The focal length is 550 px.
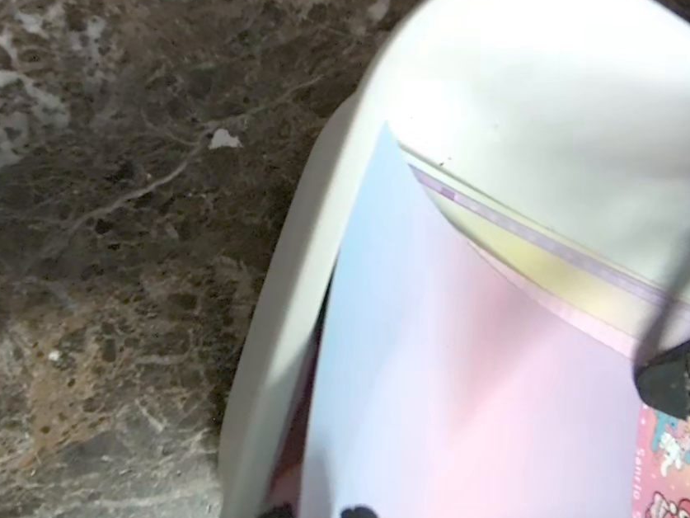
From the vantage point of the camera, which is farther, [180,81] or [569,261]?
[569,261]

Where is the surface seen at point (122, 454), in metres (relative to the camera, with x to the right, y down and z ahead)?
(-0.062, 0.050, 0.152)

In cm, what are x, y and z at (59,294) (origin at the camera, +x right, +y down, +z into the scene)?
(-7.6, 0.8, 14.2)

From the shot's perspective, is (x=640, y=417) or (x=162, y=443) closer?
(x=162, y=443)

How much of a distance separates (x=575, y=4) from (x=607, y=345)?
12.2 cm

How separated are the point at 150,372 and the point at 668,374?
0.171m

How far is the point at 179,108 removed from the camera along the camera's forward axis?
0.151 metres

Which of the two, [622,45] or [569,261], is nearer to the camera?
[622,45]

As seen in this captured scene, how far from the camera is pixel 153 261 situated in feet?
0.495

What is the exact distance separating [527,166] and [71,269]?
135 mm

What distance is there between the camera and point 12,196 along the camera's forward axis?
13.7cm

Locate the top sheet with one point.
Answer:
[472, 406]

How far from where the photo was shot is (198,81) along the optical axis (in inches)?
5.98

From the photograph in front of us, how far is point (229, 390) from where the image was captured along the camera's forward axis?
6.36 inches

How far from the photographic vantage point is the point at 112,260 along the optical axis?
5.78 inches

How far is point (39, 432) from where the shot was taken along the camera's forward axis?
143 millimetres

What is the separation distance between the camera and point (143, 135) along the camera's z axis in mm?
147

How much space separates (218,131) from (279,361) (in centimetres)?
8.0
